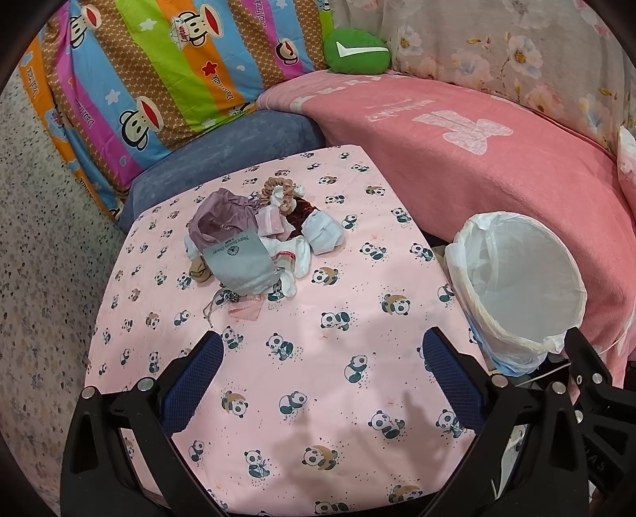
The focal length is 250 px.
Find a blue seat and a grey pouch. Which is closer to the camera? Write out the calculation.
Blue seat: pixel (259, 137), depth ≈ 73.7 cm
Grey pouch: pixel (241, 263), depth ≈ 28.2 cm
Comparison: 28.2 < 73.7
Closer: grey pouch
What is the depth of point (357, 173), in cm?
46.6
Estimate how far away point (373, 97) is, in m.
0.673
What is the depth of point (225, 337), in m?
0.292
